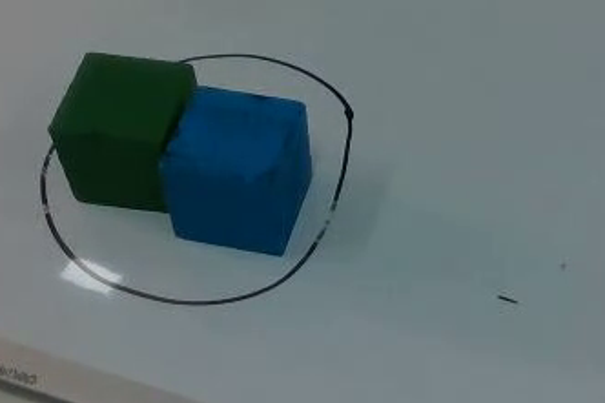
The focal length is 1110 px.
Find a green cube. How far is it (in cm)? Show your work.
Position in the image: (123, 132)
Endpoints: (98, 205), (134, 58)
Size in the image = sqrt((134 - 98)^2 + (205 - 58)^2) = 151 px
Real size ≈ 6.8 cm
Depth = focal length * real size / size in the image = 1110 * 6.8 / 151 = 50.0 cm
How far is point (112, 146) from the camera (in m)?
0.467
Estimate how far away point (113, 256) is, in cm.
48.8
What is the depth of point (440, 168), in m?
0.517
